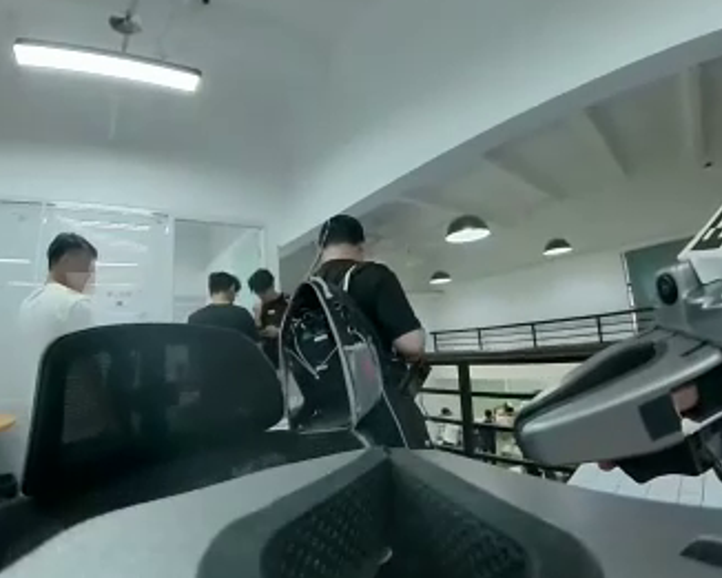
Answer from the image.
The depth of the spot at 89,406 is 326mm.
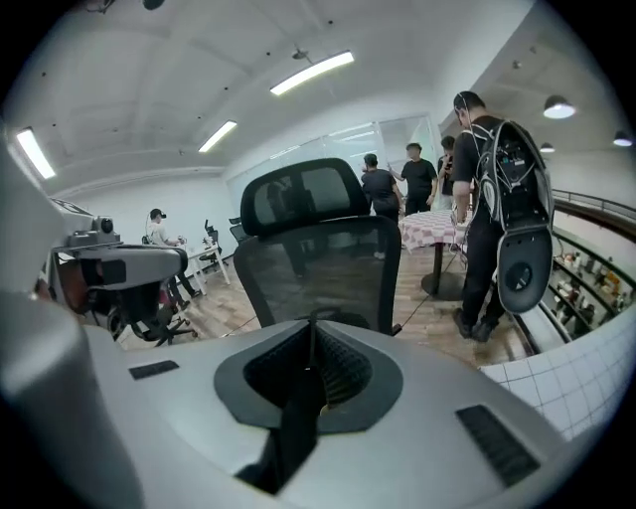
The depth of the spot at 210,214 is 4098mm.
